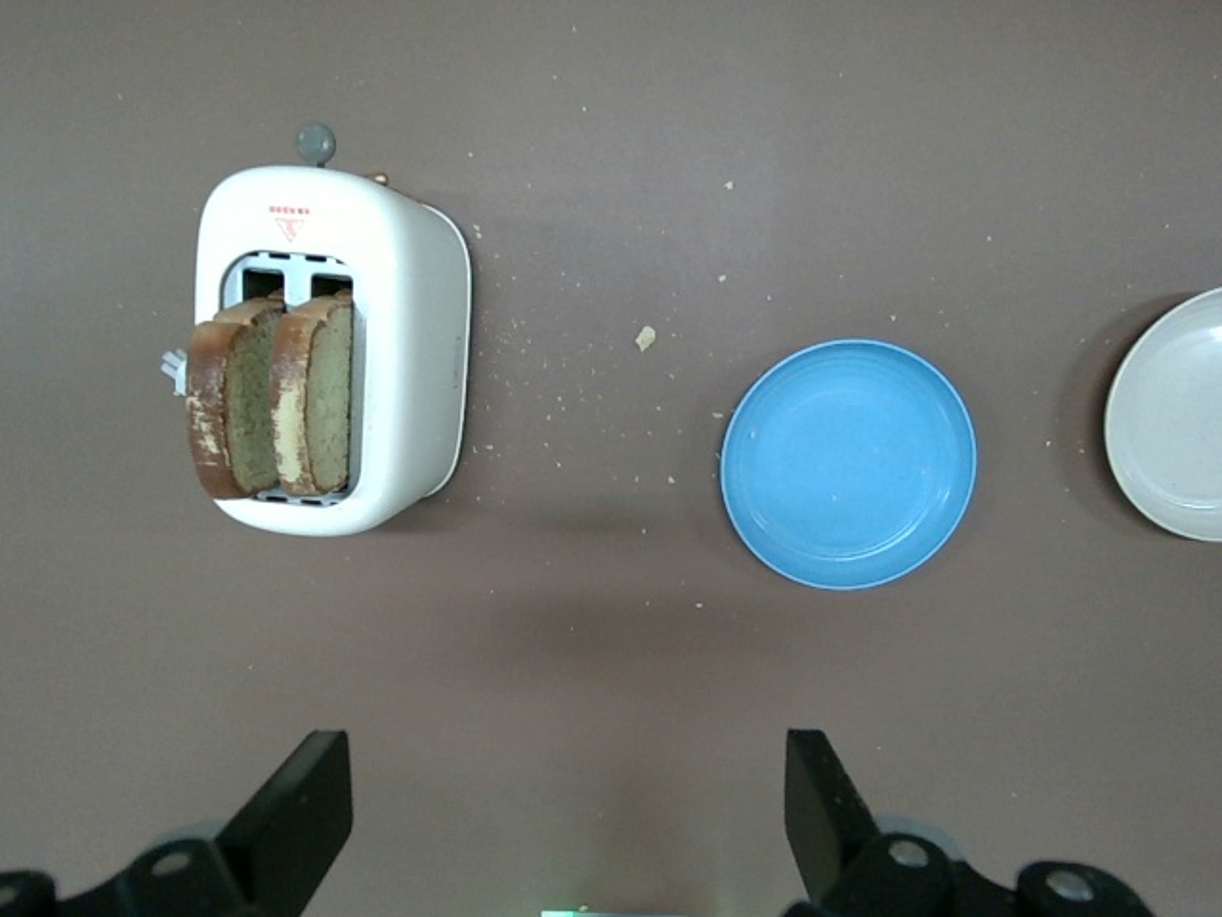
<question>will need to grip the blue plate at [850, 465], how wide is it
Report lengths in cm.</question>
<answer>20.0</answer>
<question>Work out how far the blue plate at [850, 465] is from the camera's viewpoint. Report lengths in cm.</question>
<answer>59.4</answer>
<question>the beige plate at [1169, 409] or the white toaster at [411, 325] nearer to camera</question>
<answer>white toaster</answer>
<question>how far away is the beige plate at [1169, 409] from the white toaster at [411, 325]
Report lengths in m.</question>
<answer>0.567</answer>
